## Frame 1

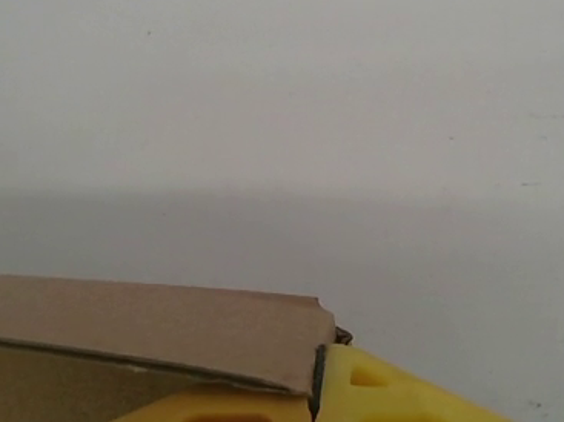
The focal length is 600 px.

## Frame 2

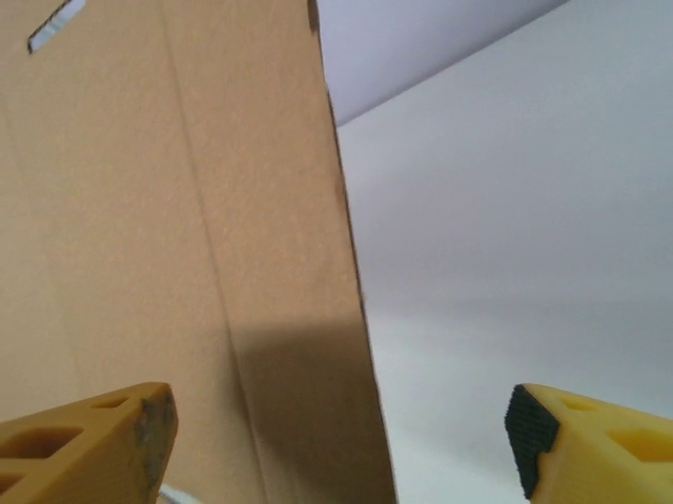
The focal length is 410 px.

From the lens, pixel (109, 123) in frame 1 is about 27.1 cm away.
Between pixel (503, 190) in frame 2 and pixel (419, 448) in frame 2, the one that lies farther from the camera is pixel (503, 190) in frame 2.
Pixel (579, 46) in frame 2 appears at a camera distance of 38.5 cm.
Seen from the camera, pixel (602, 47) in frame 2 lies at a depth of 36.4 cm.
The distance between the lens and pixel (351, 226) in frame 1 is 22.8 cm.
